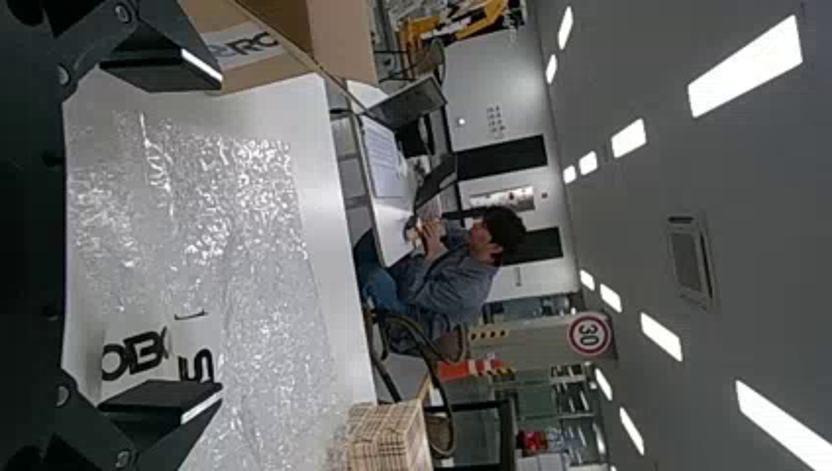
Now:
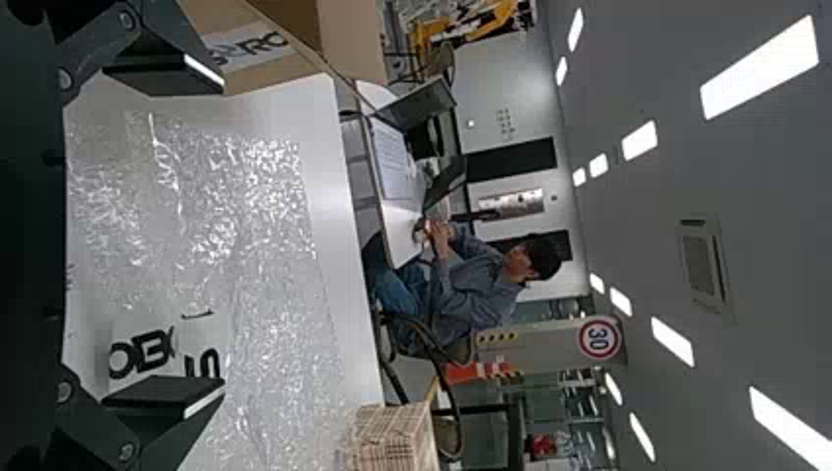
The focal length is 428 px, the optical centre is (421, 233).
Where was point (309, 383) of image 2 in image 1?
[301, 383]
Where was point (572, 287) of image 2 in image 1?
[562, 284]
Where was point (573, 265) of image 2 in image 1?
[564, 262]
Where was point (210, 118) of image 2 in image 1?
[202, 118]
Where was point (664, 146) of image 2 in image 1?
[653, 144]
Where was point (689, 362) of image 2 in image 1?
[677, 356]
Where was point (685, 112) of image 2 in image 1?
[674, 111]
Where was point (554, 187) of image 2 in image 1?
[544, 185]
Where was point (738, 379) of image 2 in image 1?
[727, 374]
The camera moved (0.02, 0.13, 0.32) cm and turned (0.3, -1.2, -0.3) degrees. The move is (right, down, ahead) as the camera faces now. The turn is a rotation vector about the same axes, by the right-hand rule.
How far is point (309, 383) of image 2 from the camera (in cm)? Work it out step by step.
Match in image 1: (301, 383)
Lens distortion: small
Without the rotation = (301, 383) rotated by (-0.3, 1.2, 0.3) degrees = (310, 384)
Shift in x = 310 − 309 = 1 px, too small to triangulate
Depth by eye ≈ 41.6 cm
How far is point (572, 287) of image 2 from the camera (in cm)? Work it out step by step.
Match in image 1: (562, 284)
Lens distortion: small
Without the rotation = (562, 284) rotated by (-0.3, 1.2, 0.3) degrees = (572, 287)
Shift in x = 572 − 572 = 0 px, too small to triangulate
Depth by eye ≈ 773.2 cm
